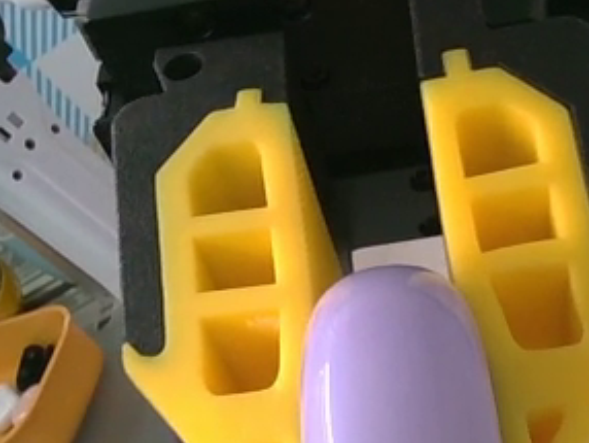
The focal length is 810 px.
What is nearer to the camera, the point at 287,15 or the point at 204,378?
the point at 204,378

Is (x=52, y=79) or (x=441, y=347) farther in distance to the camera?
(x=52, y=79)

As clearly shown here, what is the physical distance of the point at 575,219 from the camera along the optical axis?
0.329 ft

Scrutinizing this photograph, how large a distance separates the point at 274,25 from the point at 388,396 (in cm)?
7.2

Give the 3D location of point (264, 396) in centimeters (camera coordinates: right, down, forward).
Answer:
(-0.3, 2.2, 10.3)

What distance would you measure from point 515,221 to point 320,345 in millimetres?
36

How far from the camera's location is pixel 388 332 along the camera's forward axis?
0.081 m

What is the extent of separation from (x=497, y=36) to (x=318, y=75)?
0.035 metres

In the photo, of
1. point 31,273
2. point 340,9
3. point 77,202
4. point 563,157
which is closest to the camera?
point 563,157

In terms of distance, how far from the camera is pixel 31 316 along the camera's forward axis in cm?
86.1

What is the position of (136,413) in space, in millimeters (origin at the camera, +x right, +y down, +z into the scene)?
(-143, 177, 772)

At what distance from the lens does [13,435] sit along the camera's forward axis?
2.430ft

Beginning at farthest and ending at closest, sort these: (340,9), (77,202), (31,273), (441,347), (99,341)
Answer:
(31,273), (99,341), (77,202), (340,9), (441,347)

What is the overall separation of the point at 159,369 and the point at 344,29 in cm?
6.1

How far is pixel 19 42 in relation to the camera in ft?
2.502

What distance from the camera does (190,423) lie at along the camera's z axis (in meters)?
0.104

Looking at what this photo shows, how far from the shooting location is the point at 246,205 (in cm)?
11.9

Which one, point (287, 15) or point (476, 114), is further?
point (287, 15)

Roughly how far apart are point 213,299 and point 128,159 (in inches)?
1.01

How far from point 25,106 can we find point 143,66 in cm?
35.2

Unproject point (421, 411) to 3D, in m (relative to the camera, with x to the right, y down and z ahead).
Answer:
(0.012, 0.018, 0.076)

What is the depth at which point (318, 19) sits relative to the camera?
129 millimetres

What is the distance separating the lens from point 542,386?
0.096 meters
